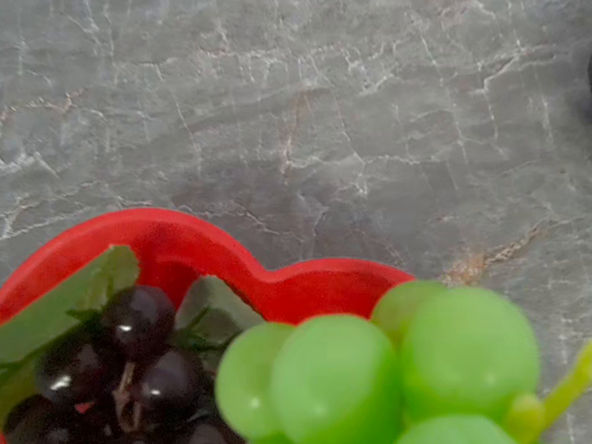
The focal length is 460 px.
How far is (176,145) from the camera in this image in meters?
0.219

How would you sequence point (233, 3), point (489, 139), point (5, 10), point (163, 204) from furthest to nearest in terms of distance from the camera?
point (5, 10) > point (233, 3) > point (163, 204) > point (489, 139)

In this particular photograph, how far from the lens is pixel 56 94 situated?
0.806ft

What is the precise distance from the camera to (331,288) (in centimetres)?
12.7

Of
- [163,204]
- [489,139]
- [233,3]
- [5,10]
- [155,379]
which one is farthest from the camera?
[5,10]

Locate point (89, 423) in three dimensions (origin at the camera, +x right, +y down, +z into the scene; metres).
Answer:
(-0.054, 0.052, 0.135)

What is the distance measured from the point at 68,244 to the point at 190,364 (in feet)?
0.169

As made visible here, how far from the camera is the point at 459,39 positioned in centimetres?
19.5

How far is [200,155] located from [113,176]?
40mm

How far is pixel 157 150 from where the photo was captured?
0.221 m

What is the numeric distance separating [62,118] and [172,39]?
6.0 cm

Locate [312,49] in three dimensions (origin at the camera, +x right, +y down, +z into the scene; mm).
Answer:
(10, -71, 214)

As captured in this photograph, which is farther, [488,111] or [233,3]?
[233,3]

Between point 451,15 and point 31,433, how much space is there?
0.671ft

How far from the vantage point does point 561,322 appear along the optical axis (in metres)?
0.148

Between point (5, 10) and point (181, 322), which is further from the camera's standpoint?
point (5, 10)

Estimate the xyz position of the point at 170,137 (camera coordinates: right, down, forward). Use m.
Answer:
(-0.052, -0.033, 0.221)

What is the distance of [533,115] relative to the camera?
17.5cm

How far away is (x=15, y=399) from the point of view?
13.7 cm

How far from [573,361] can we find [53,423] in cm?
16.1

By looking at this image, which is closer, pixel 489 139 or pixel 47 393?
pixel 47 393

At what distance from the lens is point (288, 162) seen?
7.89 inches

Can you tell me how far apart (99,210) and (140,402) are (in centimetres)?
11.3
